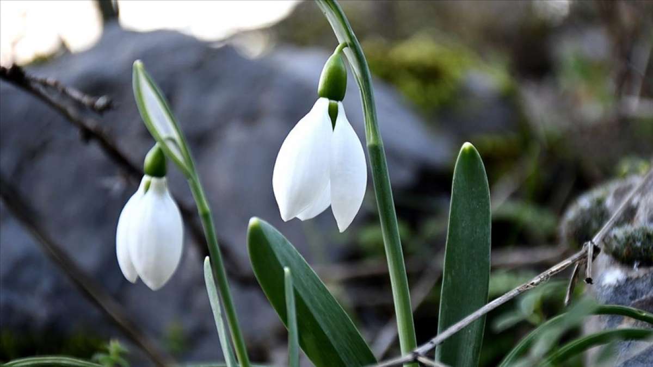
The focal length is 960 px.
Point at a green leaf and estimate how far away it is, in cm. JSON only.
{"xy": [466, 260], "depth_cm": 29.2}
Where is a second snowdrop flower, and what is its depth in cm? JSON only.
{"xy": [322, 157], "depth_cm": 25.9}
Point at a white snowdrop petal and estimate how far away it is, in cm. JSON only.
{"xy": [346, 171], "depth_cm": 26.2}
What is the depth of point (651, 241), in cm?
30.9
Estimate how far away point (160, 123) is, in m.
0.254
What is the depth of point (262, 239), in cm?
27.0
